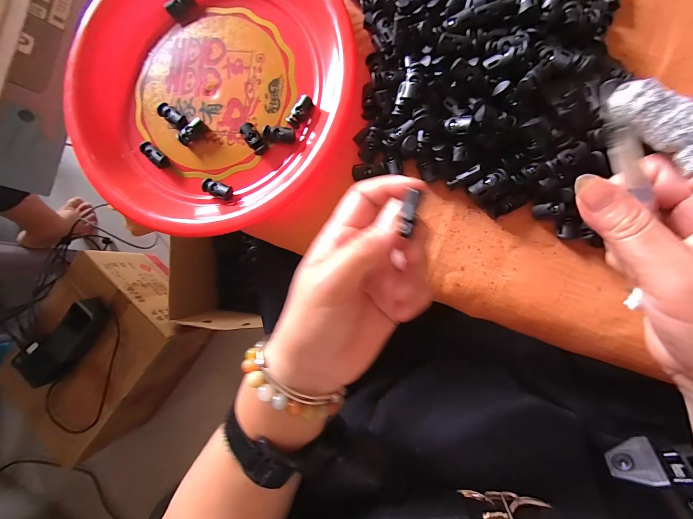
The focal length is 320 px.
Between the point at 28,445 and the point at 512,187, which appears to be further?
the point at 28,445

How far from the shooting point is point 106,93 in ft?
0.970

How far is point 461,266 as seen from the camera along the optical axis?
251mm

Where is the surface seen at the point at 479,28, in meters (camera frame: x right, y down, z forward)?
(0.096, -0.167, 0.228)

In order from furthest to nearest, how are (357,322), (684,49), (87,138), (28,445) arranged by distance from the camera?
(28,445) > (87,138) > (684,49) > (357,322)

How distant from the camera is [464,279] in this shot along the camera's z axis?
251mm

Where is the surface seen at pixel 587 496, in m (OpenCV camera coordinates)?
(0.169, 0.167, 0.222)

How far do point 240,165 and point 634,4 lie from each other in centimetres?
33.3

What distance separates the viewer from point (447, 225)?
0.835 ft

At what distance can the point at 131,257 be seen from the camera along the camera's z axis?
0.763 meters

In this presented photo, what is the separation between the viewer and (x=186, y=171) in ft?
0.953

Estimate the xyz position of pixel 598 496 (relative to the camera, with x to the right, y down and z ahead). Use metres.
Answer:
(0.179, 0.168, 0.224)

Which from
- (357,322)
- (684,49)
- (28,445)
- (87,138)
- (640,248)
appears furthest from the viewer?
(28,445)

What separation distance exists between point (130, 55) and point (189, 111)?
89 mm

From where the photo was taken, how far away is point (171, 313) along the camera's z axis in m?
0.666

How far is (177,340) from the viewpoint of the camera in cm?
66.0

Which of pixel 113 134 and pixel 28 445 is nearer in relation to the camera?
pixel 113 134

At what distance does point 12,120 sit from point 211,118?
0.353 meters

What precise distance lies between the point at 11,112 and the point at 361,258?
553 mm

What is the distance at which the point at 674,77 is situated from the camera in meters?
0.234

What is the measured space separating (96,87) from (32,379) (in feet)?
2.211

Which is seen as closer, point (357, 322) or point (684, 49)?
point (357, 322)

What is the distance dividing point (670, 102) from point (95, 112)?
0.412m
